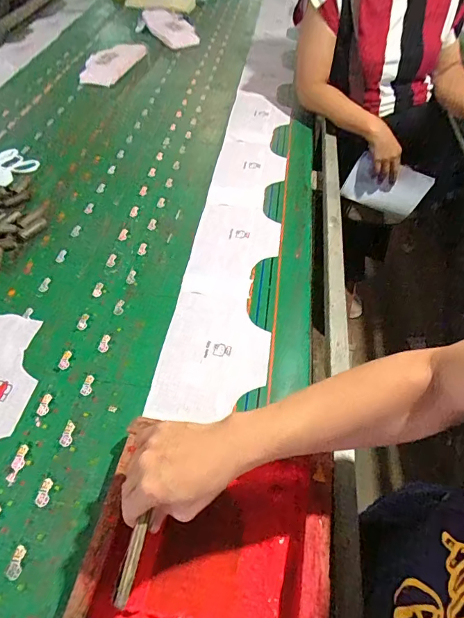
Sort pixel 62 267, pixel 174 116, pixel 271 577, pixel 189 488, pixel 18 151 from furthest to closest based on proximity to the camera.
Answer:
pixel 174 116
pixel 18 151
pixel 62 267
pixel 271 577
pixel 189 488

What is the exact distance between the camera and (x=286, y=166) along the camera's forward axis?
3.187 ft

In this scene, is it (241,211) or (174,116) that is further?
(174,116)

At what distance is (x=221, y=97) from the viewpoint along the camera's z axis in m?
1.179

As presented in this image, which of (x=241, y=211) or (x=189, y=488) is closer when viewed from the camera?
(x=189, y=488)

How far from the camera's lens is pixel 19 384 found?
60.8cm

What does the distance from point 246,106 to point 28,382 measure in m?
0.920

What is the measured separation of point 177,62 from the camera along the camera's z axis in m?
1.317

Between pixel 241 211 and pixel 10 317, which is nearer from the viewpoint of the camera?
pixel 10 317

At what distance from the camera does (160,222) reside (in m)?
0.840

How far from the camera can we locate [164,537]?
0.477m

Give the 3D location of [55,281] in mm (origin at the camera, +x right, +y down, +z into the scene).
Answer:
(-323, -50, 741)

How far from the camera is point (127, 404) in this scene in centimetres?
59.0

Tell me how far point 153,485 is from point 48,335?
39.3cm

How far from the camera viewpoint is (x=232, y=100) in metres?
1.163

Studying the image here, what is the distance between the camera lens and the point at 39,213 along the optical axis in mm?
845

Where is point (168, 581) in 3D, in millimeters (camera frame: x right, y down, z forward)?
(-71, 304, 451)

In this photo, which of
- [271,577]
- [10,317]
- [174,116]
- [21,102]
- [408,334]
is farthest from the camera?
[408,334]

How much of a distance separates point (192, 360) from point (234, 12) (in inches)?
61.83

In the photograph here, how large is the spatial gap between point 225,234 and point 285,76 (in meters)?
0.764

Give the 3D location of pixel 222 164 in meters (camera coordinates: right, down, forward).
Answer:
(-0.022, -0.342, 0.956)

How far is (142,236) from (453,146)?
40.08 inches

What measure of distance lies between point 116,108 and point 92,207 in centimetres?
44.9
